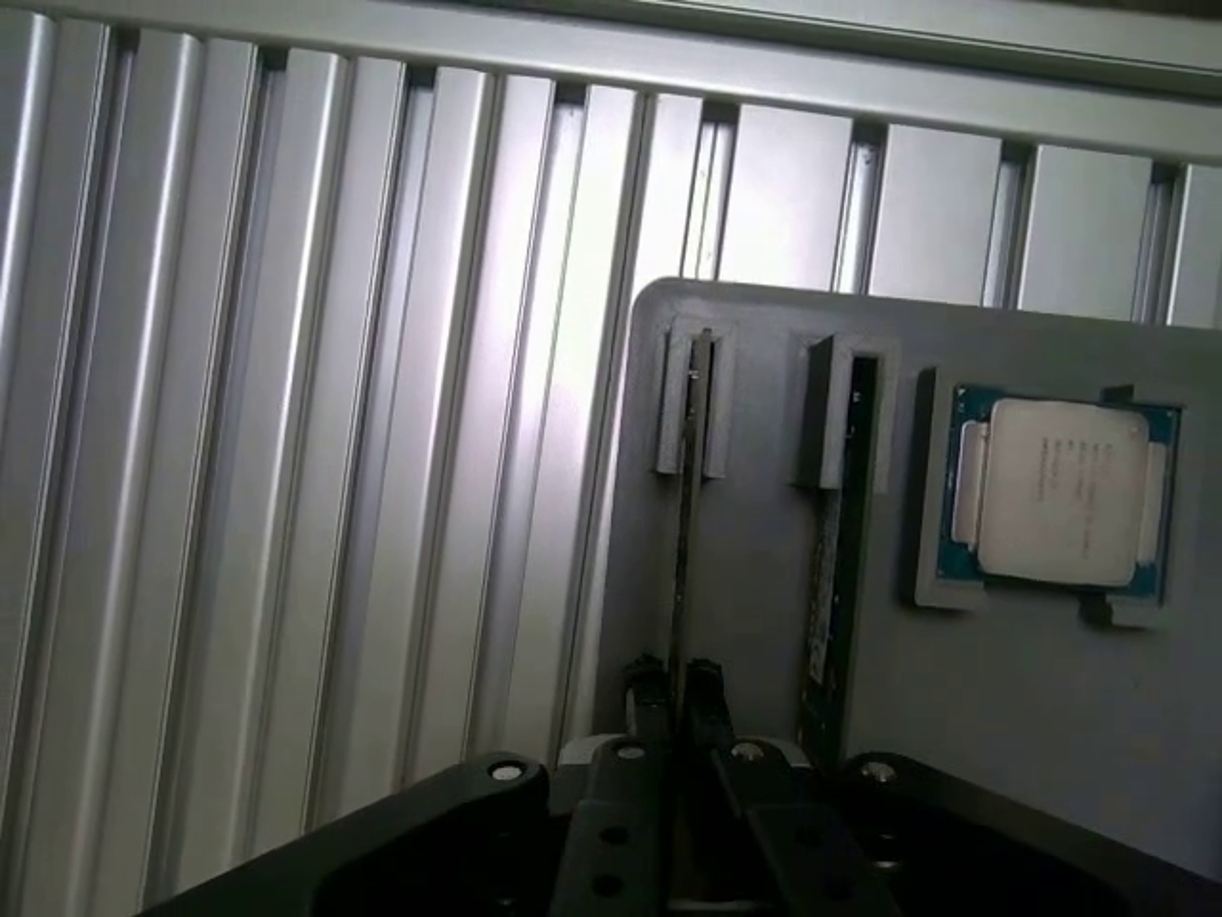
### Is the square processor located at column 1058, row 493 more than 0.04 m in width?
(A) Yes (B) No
(A) Yes

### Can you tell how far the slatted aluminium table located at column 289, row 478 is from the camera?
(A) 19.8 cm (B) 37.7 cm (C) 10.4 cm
(A) 19.8 cm

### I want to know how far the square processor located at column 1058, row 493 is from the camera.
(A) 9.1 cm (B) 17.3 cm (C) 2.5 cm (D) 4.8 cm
(B) 17.3 cm

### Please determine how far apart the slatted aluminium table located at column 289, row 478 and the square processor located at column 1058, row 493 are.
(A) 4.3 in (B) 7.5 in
(B) 7.5 in

